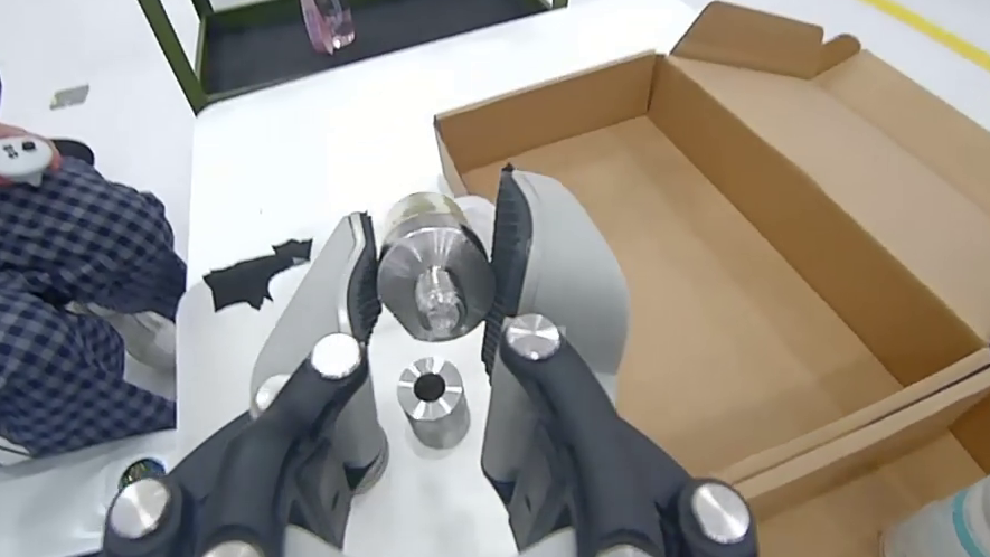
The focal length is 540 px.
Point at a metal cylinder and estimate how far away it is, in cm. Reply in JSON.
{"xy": [430, 387], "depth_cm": 30.3}
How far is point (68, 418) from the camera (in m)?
0.58
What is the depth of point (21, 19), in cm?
227.5
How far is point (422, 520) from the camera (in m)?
0.30
